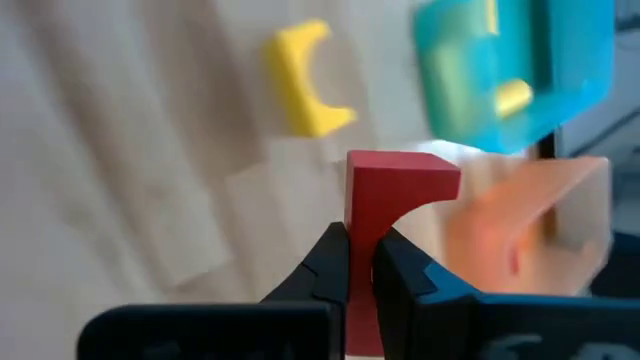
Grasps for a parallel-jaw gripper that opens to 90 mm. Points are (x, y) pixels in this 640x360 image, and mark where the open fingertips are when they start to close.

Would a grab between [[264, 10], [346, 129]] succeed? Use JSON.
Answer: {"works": true}

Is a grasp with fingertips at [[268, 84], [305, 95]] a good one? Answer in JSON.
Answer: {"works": false, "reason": "finger_hits_object"}

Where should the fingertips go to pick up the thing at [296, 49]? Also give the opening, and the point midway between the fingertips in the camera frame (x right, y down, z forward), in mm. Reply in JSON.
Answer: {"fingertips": [[280, 20], [329, 134]], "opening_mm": 76, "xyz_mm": [-12, -63, 205]}

